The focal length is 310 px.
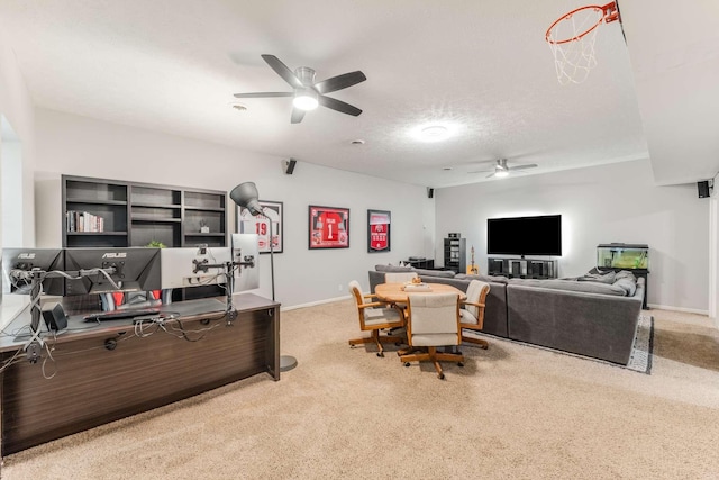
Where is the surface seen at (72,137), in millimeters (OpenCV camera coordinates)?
(-3292, -1173, 3529)

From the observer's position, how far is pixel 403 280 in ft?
14.8

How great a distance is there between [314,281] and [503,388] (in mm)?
3845

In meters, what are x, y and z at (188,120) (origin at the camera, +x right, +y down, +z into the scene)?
(-2.05, -1.42, 3.68)

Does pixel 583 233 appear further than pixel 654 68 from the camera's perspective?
Yes

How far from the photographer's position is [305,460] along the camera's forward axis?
1.81 meters

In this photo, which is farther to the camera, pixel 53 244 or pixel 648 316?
pixel 648 316

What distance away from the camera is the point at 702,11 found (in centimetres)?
123

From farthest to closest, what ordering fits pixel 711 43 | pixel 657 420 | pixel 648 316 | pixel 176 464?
pixel 648 316, pixel 657 420, pixel 176 464, pixel 711 43

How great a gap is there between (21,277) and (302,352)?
2.39m

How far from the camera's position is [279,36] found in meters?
2.15

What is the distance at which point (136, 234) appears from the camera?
391 centimetres

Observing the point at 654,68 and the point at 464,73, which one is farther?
the point at 464,73

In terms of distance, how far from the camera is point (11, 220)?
2830 millimetres

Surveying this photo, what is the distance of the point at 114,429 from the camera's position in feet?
6.86

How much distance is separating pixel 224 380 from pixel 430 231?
21.9 feet

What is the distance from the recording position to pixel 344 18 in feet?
6.46

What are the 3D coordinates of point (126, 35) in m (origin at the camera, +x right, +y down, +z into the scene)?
(-1.62, -1.42, 2.13)

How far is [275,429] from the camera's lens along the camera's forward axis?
209 centimetres

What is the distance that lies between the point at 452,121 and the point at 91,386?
412 centimetres

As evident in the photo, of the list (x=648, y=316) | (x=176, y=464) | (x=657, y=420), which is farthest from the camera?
(x=648, y=316)

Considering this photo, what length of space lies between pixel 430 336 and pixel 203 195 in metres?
3.66

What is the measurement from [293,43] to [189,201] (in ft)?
9.81
